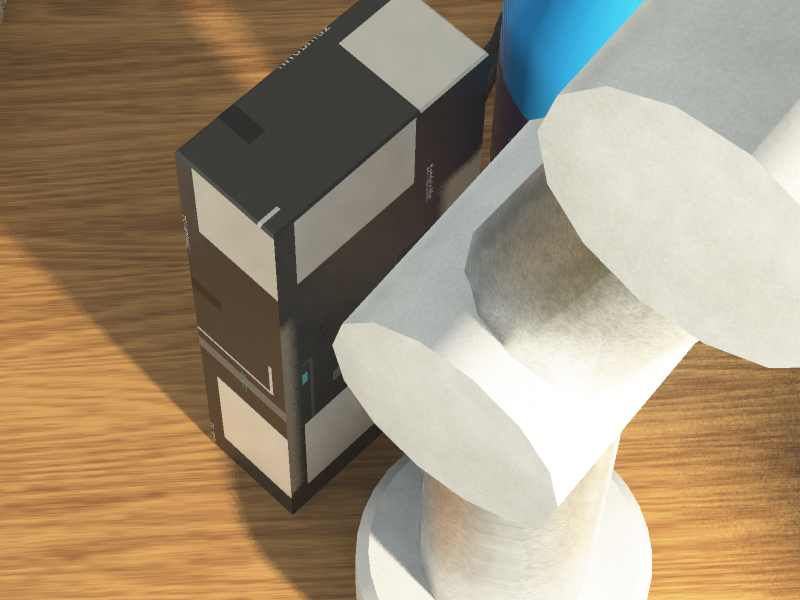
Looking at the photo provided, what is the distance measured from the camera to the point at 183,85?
0.854 meters

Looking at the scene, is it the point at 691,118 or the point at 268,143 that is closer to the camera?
the point at 691,118

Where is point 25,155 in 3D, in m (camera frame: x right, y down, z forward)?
(-0.133, -0.051, 0.839)

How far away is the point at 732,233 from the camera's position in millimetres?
425

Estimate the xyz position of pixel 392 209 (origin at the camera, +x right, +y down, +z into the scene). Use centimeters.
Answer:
(-0.2, -2.5, 66.4)

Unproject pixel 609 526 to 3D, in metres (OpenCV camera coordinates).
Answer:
(0.065, 0.071, 0.737)

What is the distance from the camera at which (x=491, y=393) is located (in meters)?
0.551

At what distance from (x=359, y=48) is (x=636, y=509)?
188mm

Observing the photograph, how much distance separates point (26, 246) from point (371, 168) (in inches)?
8.89

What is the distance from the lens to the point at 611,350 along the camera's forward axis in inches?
20.72

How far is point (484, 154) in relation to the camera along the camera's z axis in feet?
2.763

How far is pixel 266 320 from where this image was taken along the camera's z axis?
66.2cm

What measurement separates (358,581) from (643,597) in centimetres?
8.8

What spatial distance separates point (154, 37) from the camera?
864 mm

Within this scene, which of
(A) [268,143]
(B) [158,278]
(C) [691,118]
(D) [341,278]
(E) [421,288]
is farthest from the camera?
(B) [158,278]

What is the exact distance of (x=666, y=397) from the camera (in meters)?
0.797

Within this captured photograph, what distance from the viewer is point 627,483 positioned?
78.2cm

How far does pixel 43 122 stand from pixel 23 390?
4.21 inches

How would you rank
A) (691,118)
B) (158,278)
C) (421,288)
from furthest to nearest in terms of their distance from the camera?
(158,278) → (421,288) → (691,118)

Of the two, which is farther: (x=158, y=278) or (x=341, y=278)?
(x=158, y=278)

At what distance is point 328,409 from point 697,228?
0.314 m

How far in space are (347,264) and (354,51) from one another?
6.2cm
